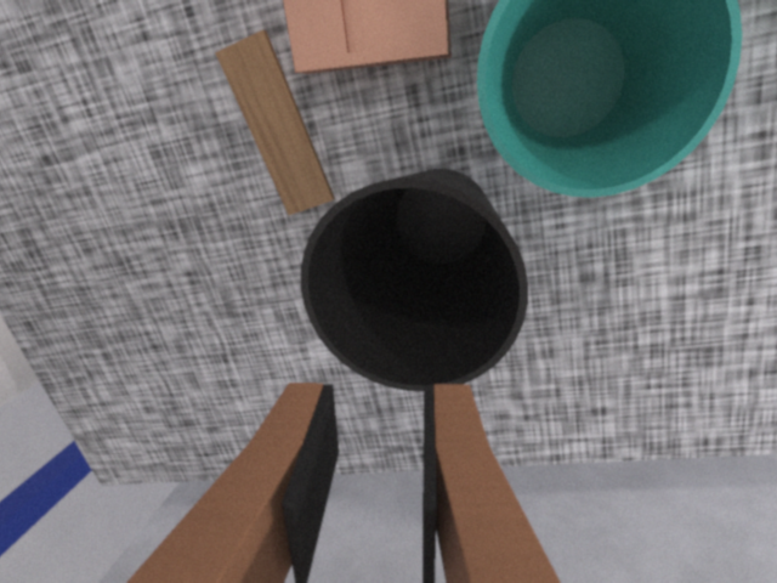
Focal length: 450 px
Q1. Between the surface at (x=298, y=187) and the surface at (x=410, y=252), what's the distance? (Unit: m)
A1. 0.08

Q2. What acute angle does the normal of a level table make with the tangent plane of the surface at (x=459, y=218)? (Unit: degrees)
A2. 90

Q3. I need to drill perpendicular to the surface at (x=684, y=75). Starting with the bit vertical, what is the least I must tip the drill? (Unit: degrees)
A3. 81

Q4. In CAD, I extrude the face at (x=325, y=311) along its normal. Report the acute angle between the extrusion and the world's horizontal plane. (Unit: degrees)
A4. 6

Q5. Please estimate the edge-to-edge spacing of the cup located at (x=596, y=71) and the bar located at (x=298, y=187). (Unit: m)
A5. 0.11

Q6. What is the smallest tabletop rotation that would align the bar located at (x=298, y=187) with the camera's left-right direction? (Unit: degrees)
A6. 69

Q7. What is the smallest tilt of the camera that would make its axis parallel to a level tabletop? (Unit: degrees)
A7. 64

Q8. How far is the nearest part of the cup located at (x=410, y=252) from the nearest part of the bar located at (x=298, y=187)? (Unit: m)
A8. 0.04

